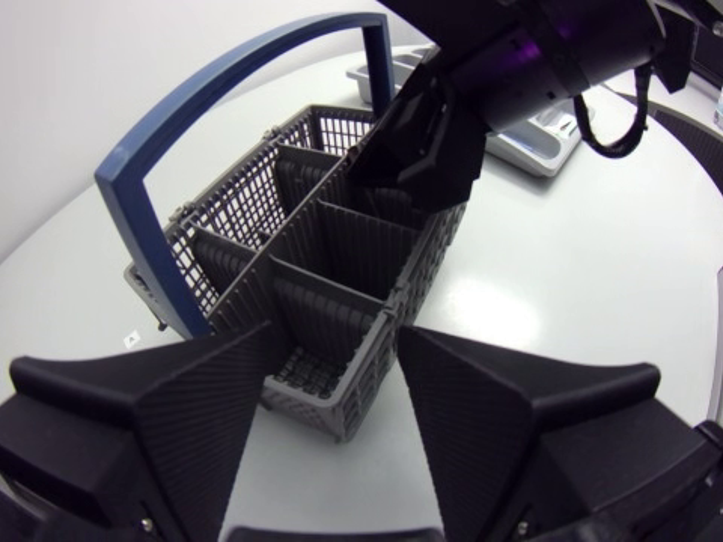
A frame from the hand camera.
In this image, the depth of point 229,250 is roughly 0.207 m.
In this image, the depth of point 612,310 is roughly 0.265 m.
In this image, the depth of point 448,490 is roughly 0.070 m.
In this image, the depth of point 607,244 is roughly 0.313 m.
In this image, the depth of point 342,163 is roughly 0.227 m.
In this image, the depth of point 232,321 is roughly 0.181 m.
